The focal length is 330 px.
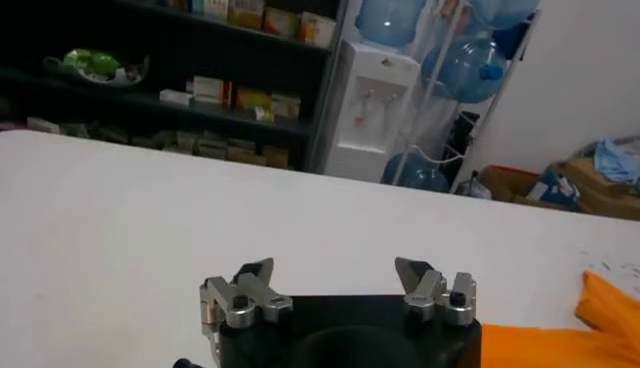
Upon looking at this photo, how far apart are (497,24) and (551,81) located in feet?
2.678

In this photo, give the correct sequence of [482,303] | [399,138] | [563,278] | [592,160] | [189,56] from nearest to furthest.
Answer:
[482,303] < [563,278] < [189,56] < [399,138] < [592,160]

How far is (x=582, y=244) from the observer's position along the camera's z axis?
52.6 centimetres

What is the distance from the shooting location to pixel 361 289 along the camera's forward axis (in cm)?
33.5

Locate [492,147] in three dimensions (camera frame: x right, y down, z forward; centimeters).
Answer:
(107.1, -25.0, 206.6)

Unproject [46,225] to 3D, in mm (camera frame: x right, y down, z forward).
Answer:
(-265, 37, 311)

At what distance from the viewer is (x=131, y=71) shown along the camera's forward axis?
1506 mm

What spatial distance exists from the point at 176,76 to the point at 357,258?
1.599 metres

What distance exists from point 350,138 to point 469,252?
114.1 cm

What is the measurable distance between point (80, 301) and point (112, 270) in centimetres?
3.5

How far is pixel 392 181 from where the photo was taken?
1818 mm

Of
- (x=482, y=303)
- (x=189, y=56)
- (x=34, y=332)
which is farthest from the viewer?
(x=189, y=56)

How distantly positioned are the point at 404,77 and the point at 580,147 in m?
1.544

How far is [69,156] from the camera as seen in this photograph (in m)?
0.406

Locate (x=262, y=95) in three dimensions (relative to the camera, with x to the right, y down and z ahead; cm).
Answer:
(-30.3, -45.7, 163.9)

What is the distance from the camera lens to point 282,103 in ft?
5.420

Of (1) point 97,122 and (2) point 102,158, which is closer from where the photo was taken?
(2) point 102,158

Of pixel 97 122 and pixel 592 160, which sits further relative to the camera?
pixel 592 160

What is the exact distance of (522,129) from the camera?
79.63 inches

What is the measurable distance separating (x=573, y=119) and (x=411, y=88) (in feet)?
4.293

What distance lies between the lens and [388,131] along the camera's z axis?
1534mm

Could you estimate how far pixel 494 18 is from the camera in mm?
1312
